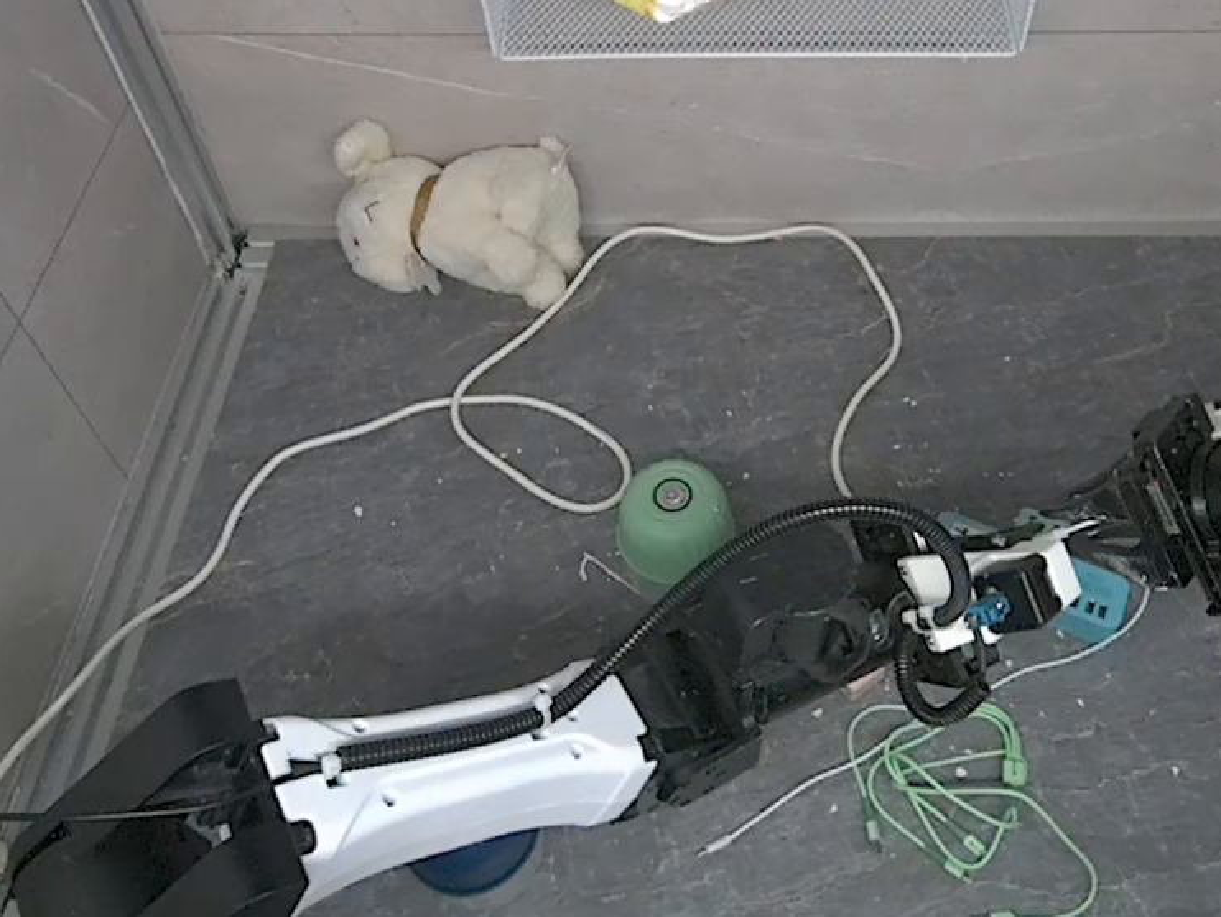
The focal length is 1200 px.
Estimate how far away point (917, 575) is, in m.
0.637
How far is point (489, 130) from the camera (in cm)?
117.1
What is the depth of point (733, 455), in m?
1.062
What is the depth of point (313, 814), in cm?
45.1
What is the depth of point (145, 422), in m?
1.152
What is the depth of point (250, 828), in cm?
46.3
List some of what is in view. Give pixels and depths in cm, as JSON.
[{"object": "white plush teddy bear", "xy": [501, 216], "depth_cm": 111.2}]
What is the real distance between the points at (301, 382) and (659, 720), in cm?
66.9
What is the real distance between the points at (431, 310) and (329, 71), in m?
0.241
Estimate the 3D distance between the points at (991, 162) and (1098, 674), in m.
0.519
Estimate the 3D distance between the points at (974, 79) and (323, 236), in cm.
65.8
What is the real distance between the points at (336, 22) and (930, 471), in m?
0.664
